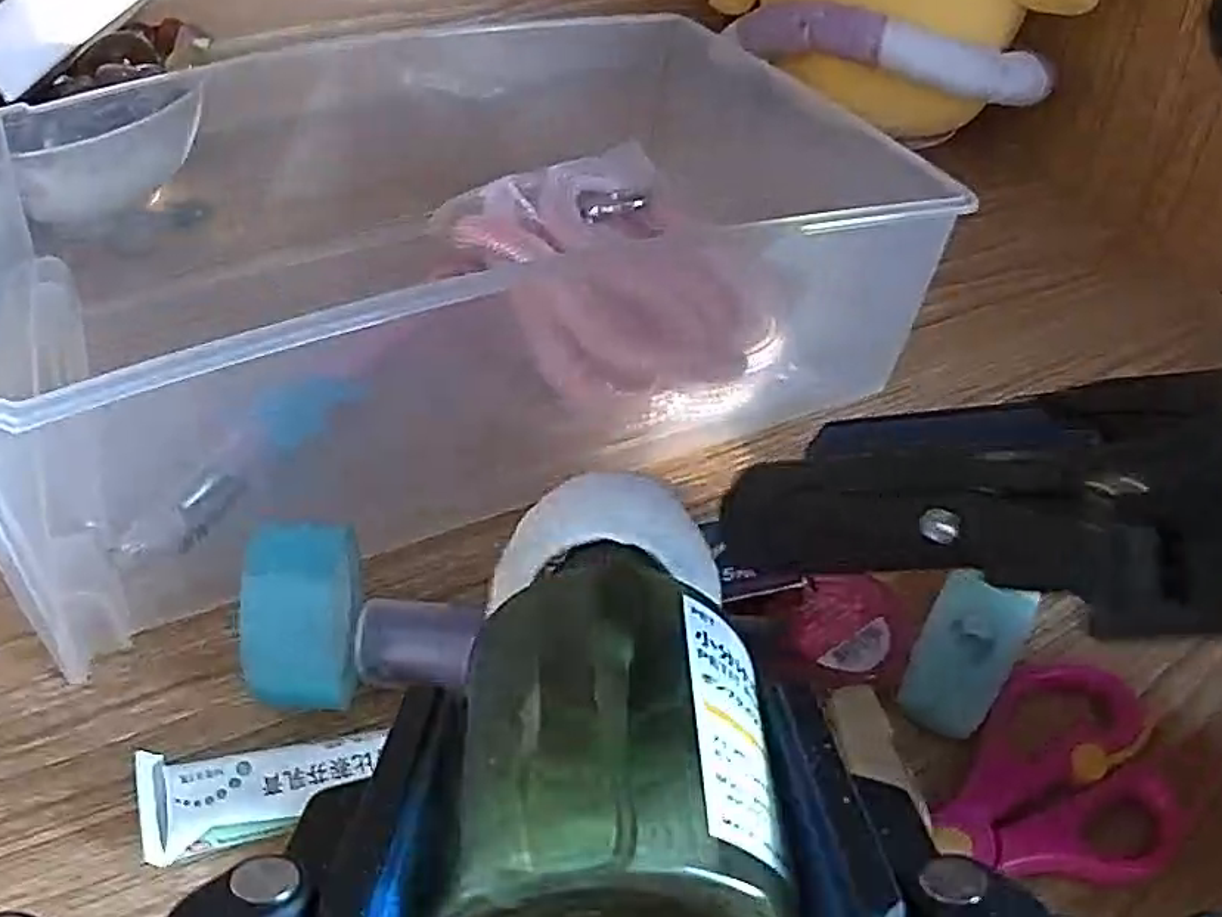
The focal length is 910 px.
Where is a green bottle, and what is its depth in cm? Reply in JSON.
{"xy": [616, 895], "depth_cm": 7.7}
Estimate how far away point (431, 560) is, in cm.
21.8
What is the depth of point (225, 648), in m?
0.192
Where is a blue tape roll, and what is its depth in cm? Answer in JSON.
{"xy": [297, 622], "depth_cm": 16.2}
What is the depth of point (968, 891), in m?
0.074
